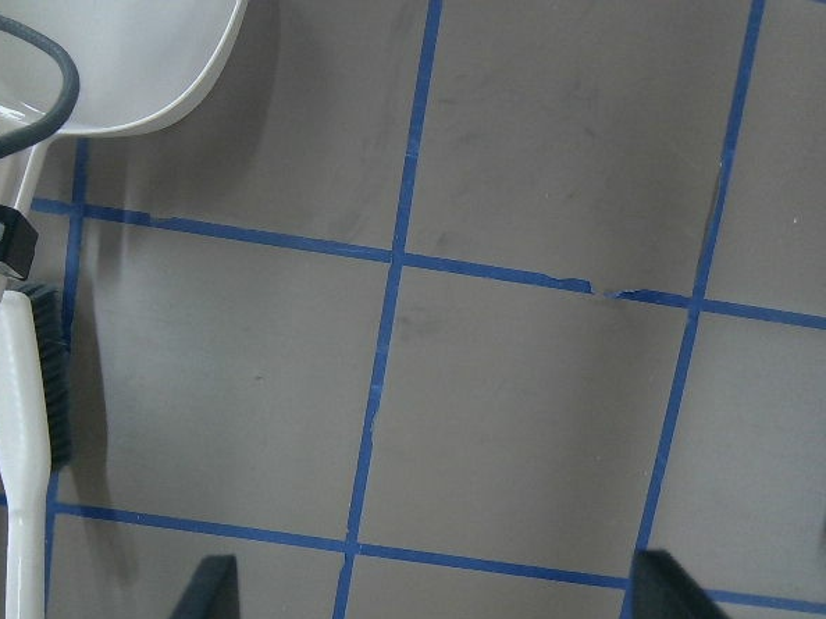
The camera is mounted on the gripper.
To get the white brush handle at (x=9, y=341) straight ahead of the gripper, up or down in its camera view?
Up.

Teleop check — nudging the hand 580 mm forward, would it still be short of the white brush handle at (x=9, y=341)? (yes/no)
No.

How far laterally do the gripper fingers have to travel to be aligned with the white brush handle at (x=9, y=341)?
270 mm left.

